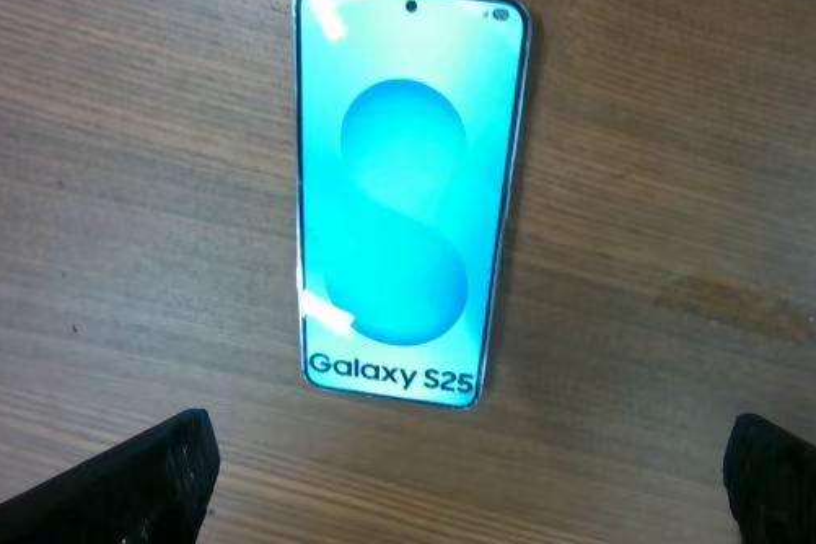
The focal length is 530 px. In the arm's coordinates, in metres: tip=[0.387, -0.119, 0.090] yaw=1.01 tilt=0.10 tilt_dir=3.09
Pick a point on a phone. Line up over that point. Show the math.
Phone: pixel (411, 52)
Spot straight below the gripper: (491, 253)
Gap right in the image ≈ -0.026 m
Gap up in the image ≈ 0.065 m
Image right, in the arm's axes = (cos(yaw), sin(yaw)) = (cos(1.01), sin(1.01)) = (0.532, 0.847)
Image up, in the arm's axes = (-sin(yaw), cos(yaw)) = (-0.847, 0.532)
Move = gap right · image right + gap up · image up = -0.026 · (0.532, 0.847) + 0.065 · (-0.847, 0.532) = (-0.069, 0.013) m
Goal = tip + move = (0.387, -0.119) + (-0.069, 0.013) = (0.318, -0.106) m
Distance to move = √((-0.069)² + 0.013²) = 0.070 m
Lined up to begin with (within 0.02 m)? 0.070 ≥ 0.02, so no
